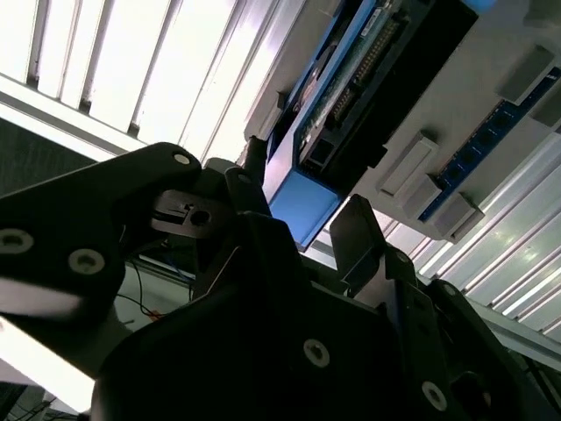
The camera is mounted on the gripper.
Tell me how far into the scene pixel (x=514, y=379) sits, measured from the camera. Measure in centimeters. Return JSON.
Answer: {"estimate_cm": 8.7}
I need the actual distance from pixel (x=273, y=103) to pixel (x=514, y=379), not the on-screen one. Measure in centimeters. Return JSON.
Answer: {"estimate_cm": 21.1}
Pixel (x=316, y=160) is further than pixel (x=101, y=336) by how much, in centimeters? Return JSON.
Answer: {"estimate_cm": 6.0}
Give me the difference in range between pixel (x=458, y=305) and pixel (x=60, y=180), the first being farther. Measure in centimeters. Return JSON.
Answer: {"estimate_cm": 3.1}
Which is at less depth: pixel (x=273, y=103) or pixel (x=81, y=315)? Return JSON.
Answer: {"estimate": "pixel (x=81, y=315)"}
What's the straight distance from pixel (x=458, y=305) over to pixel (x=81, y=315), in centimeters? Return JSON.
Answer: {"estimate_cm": 10.4}
